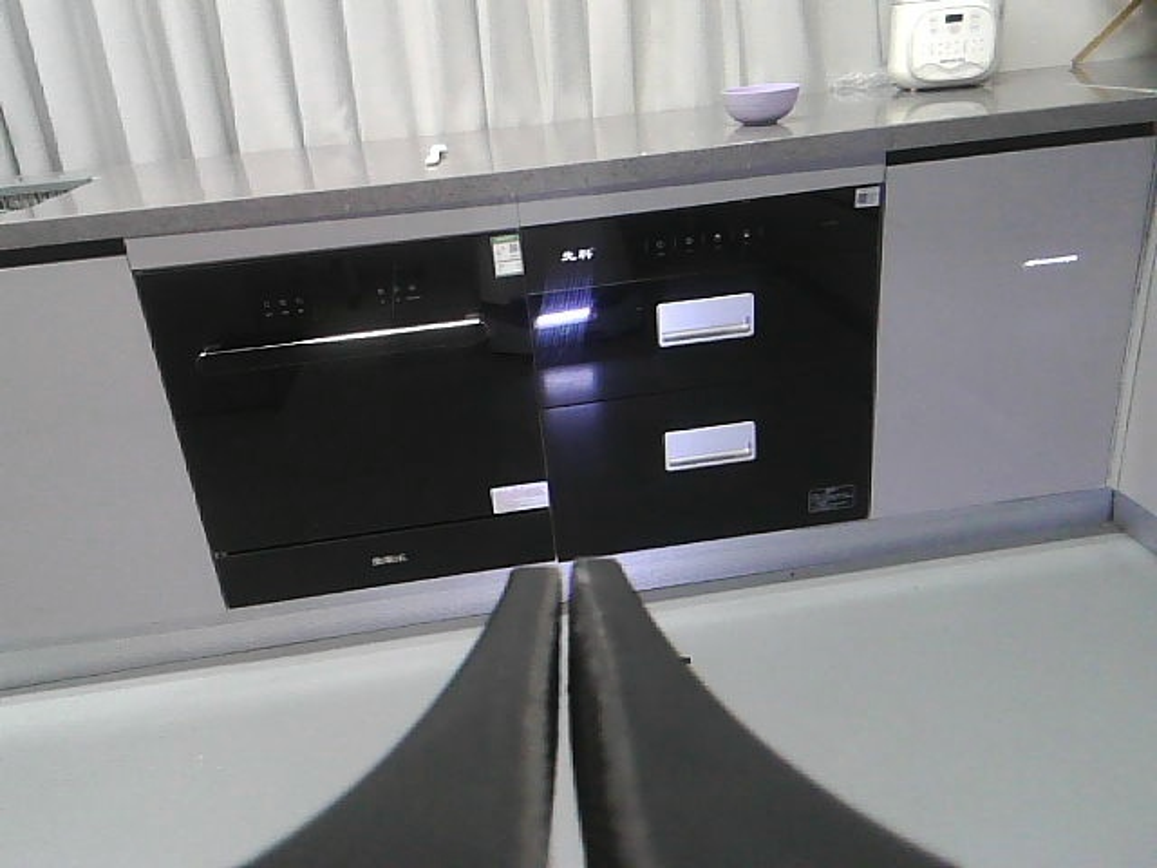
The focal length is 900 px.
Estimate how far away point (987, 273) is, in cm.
150.3
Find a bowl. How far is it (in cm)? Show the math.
Position in the image: (752, 103)
Opposite edges: (725, 103), (794, 103)
Size in pixels = 794 - 725 = 69 px
Real size ≈ 11.2 cm
Distance = focal length * real size / size in pixels = 900 * 11.2 / 69 = 146.1 cm
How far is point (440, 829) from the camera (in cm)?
6.3
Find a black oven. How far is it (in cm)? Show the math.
Position in the image: (705, 335)
Opposite edges: (539, 392), (873, 353)
Size in pixels = sqrt((873 - 539)^2 + (392 - 353)^2) = 336 px
Real size ≈ 57.6 cm
Distance = focal length * real size / size in pixels = 900 * 57.6 / 336 = 154.3 cm
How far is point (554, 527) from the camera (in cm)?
160.8
